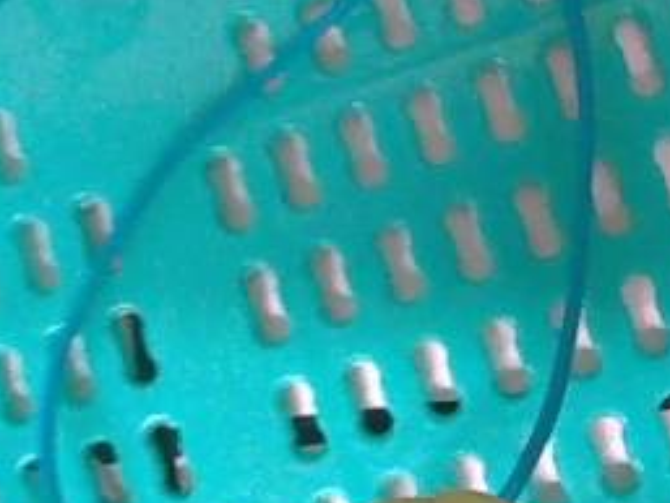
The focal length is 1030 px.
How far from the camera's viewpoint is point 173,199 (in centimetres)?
13.4

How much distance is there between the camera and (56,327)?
13.9cm

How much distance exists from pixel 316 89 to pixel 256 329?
0.031m

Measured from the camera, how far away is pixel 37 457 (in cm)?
14.1

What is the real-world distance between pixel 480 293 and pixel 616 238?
0.018 meters

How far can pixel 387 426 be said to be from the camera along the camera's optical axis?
0.431 feet

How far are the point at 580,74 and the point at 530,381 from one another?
38mm

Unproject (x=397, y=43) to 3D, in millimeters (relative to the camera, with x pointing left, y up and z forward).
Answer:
(-8, 26, 126)

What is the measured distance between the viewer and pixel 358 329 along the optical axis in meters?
0.131

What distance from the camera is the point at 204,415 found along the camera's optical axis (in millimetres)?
136

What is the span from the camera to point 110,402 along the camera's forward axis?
138 mm

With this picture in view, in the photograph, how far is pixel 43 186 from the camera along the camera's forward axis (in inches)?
5.40

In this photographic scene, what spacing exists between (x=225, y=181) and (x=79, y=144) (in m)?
0.020

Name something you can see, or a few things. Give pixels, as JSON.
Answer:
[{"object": "thin blue cable", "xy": [585, 241]}]

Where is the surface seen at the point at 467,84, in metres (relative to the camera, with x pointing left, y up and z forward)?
(-0.016, 0.021, 0.125)
